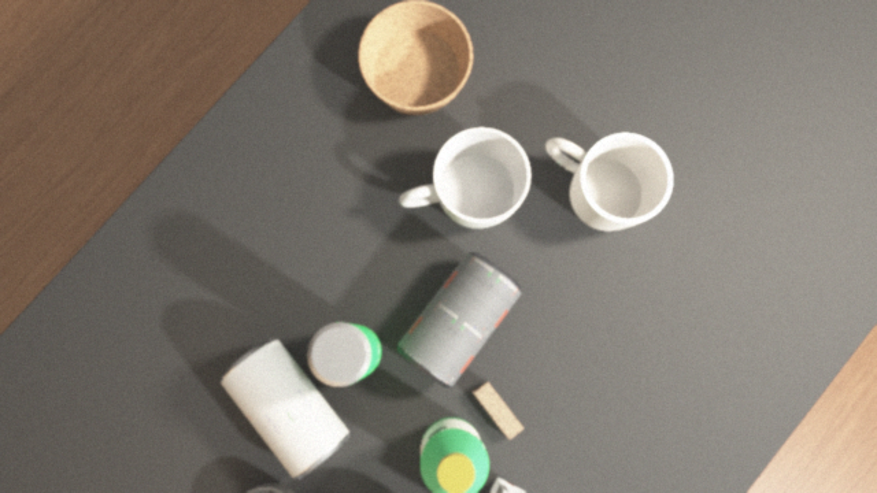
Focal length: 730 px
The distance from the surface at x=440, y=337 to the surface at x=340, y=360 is 4.3 inches.
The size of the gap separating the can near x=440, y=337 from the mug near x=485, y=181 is 1.0 inches.
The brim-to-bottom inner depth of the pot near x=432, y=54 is 1.8 inches.
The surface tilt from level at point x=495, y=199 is 0 deg.
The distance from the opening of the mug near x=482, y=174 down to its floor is 2.8 inches.
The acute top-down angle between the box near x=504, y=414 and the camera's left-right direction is 52 deg.
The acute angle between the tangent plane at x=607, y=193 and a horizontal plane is 0 deg.
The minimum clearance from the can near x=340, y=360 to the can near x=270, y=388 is 0.9 inches.
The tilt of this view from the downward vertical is 7 deg.
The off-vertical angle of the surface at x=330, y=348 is 90 deg.
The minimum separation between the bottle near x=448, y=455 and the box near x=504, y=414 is 0.8 inches.
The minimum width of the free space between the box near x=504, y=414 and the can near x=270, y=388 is 5.0 inches.
